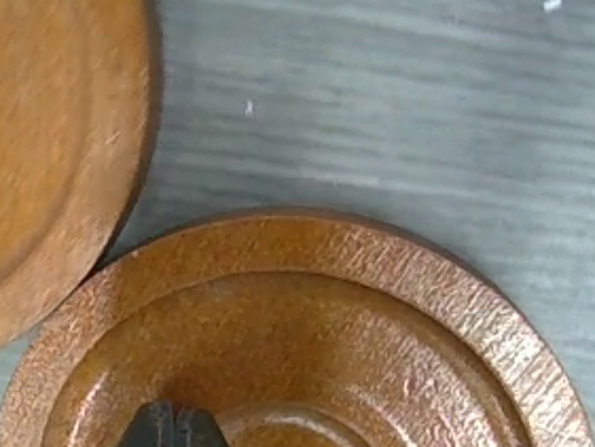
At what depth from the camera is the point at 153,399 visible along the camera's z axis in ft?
0.481

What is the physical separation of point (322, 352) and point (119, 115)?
0.053 metres

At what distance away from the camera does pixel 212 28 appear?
0.142 meters

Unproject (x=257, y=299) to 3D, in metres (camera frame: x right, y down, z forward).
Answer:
(-0.007, 0.013, 0.144)

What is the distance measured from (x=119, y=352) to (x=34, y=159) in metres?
0.037

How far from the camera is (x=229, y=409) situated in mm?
147

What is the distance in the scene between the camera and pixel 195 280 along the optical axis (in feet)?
0.467

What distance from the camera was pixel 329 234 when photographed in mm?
142

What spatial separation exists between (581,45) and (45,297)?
97 millimetres

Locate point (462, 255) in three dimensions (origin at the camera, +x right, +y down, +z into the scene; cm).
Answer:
(2.8, 0.6, 14.7)

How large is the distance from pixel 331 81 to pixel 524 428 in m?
0.068

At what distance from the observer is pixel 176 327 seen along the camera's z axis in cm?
14.4

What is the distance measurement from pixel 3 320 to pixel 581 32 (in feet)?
0.349

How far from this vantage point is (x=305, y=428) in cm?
14.8

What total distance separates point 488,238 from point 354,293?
2.4cm

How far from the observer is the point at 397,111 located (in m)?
0.144

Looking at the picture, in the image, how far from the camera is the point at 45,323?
145 millimetres

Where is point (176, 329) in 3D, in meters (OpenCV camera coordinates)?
(-0.021, 0.019, 0.144)
